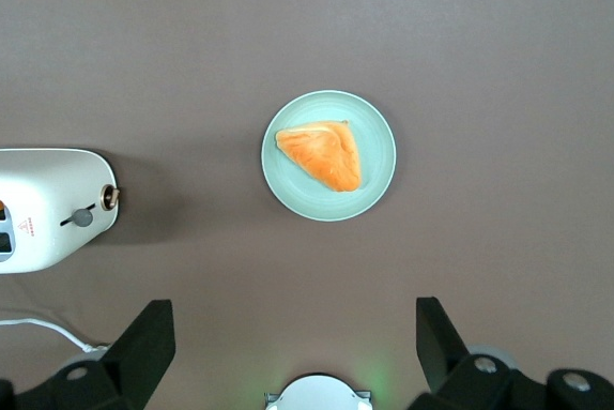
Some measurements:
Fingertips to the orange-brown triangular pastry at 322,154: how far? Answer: ~43 cm
